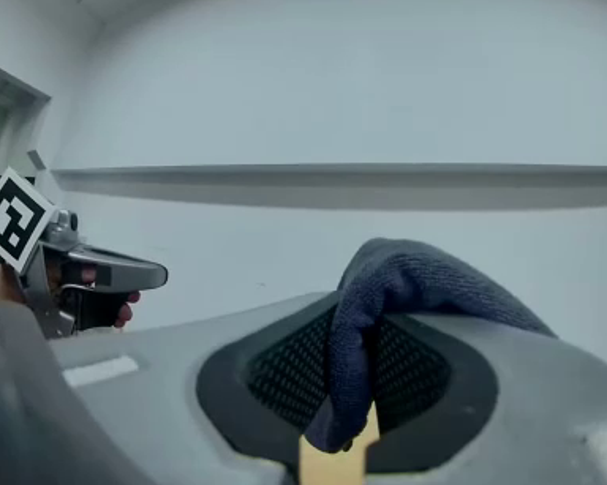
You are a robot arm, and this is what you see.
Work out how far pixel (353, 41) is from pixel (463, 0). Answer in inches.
Around 25.0 inches, point to point.

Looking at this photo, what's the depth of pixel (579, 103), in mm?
453 millimetres.

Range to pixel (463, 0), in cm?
Estimated at 58.3 centimetres.

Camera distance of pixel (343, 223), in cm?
About 98.9 centimetres.

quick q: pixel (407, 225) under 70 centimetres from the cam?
No

